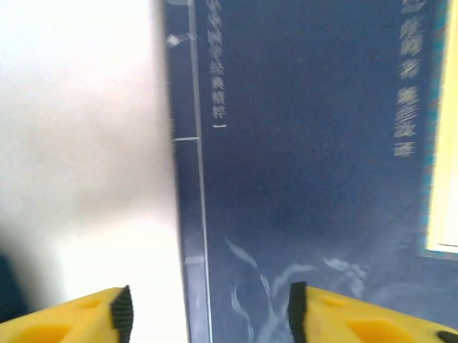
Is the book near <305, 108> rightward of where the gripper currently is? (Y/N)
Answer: Y
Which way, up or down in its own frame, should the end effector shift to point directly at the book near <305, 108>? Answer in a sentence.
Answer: For pointing at the book near <305, 108>, the required vertical shift in the gripper frame is up.
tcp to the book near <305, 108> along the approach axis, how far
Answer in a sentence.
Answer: The axial distance from the jaws to the book near <305, 108> is 5.4 centimetres.
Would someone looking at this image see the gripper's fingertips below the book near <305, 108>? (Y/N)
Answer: Y.
